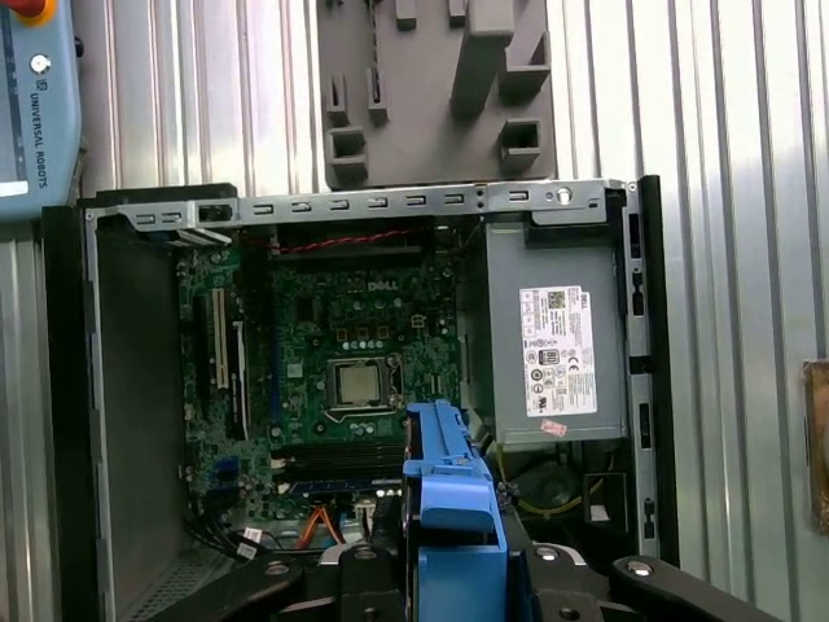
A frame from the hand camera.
The white sticker at 557,320 is roughly 4.1 cm across.
A ruler laid along the white sticker at 557,320 would read about 7.7 cm.
Seen from the camera, the white sticker at 557,320 lies at a depth of 30.9 cm.
